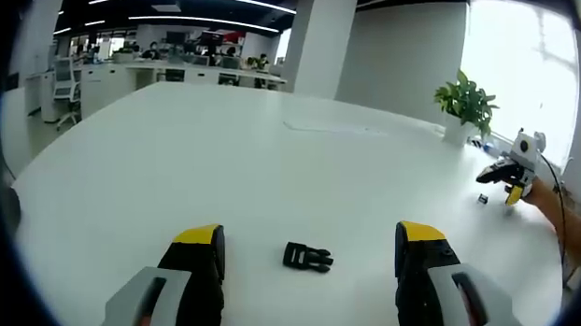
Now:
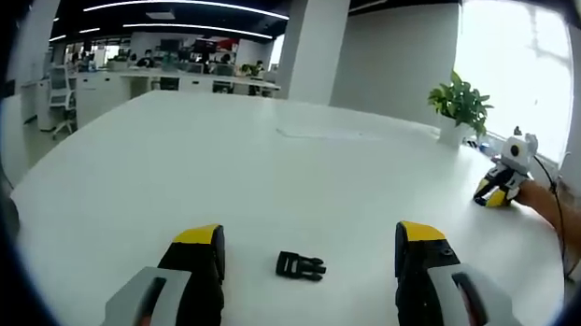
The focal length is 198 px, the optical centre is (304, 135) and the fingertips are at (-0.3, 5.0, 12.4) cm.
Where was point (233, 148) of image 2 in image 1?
[240, 139]
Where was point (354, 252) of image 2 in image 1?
[359, 245]
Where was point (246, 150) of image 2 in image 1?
[252, 142]
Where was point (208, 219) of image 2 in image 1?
[209, 217]
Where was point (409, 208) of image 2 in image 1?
[412, 205]
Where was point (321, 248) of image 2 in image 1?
[327, 240]
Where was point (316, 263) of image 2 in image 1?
[323, 255]
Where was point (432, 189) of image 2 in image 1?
[436, 186]
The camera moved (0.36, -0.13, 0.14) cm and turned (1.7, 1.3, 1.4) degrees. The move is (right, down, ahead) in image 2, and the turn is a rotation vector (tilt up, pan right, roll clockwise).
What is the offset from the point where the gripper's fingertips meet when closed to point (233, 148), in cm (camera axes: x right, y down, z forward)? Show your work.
Match in image 1: (240, 139)
Lens distortion: small
With the camera's turn undone = (240, 139) rotated by (-1.7, -1.3, -1.4) degrees = (235, 147)
Shift in x = 235 − 233 = 2 px, too small to triangulate
Depth by eye ≈ 28.2 cm
Right of the camera ≈ -10.5 cm
Down from the camera ≈ 2.0 cm
Offset = (right, down, depth) − fingertips = (-10.5, 2.0, 28.2) − (-0.3, 5.0, 12.4) = (-10.2, -3.0, 15.8) cm
Would the fingertips close on that exact spot? no
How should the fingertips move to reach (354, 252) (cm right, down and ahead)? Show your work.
Match in image 1: (359, 245)
Lens distortion: too large to triangulate
Depth by eye ≈ 13.1 cm
Right of the camera ≈ 3.9 cm
Down from the camera ≈ 9.1 cm
Offset = (right, down, depth) − fingertips = (3.9, 9.1, 13.1) − (-0.3, 5.0, 12.4) = (4.2, 4.1, 0.7) cm
Would the fingertips close on that exact spot? no
